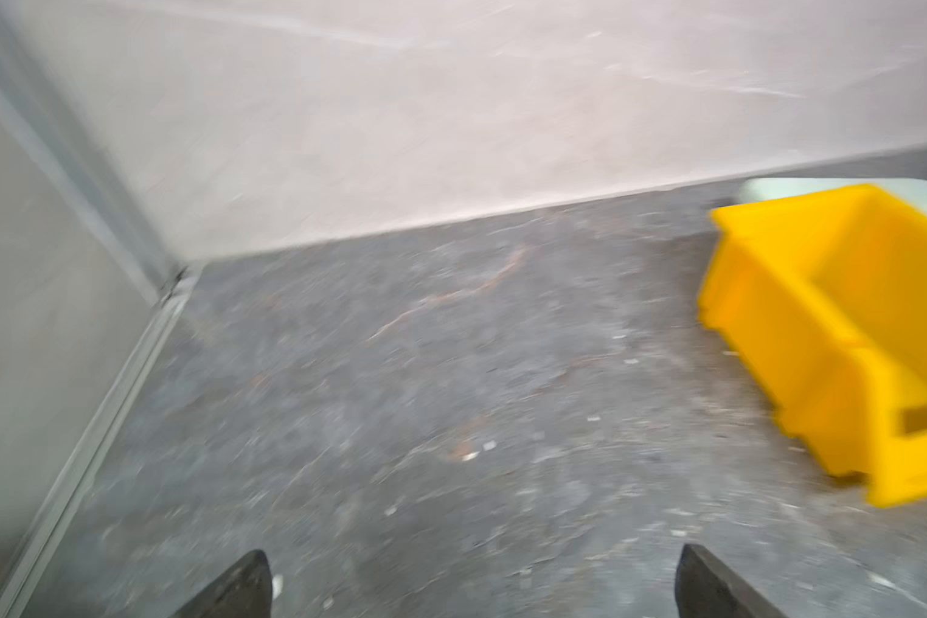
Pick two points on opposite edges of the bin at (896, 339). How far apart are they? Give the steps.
Physical size ≈ 20.7 cm
Edges: (860, 185), (912, 499)
Size in pixels = √((912 - 860)² + (499 - 185)²) = 318 px
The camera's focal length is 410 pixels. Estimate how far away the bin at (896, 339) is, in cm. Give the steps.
Depth = focal length · physical size / size in pixels = 410 · 20.7 / 318 = 26.7 cm
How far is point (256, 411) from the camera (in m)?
0.316
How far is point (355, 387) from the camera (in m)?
0.322
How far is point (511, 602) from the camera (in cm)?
21.7
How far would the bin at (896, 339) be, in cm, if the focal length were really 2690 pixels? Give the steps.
Depth = focal length · physical size / size in pixels = 2690 · 20.7 / 318 = 175.1 cm
